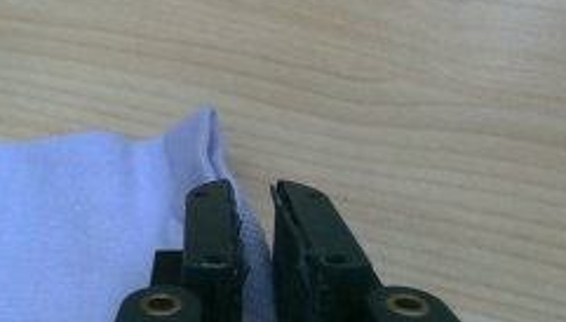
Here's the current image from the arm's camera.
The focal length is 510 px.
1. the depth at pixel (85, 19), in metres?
roughly 0.18 m
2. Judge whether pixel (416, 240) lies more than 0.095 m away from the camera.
yes
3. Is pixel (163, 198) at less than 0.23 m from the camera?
yes
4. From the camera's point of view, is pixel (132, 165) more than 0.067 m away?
yes
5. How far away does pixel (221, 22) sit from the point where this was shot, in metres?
roughly 0.19 m
